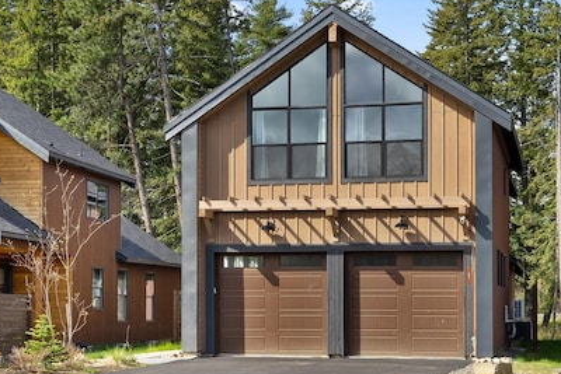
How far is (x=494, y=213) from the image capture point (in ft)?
84.4

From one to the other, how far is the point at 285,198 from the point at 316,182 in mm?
813

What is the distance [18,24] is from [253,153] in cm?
3277

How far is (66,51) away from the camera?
53.6 metres

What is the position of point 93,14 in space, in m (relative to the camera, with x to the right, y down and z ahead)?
(-8.37, -7.70, 49.84)

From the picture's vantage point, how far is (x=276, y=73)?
2656 centimetres

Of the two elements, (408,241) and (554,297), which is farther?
(554,297)

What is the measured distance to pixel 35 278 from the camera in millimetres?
29246

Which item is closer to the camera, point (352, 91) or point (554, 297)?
point (352, 91)

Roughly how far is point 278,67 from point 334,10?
6.34 ft

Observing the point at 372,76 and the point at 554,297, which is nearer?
the point at 372,76

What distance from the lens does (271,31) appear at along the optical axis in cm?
6126

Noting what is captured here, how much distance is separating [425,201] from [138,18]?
27.4 metres

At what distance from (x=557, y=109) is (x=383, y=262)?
78.5 ft

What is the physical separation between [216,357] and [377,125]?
6546 millimetres

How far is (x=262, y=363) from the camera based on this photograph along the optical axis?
78.8 ft

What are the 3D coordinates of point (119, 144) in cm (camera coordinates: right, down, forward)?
(-729, -191, 5086)

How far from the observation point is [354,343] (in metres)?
26.1

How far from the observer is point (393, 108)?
2592 centimetres

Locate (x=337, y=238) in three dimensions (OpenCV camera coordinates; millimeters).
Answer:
(1318, 1202, 26003)

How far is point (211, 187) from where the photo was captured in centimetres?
2677
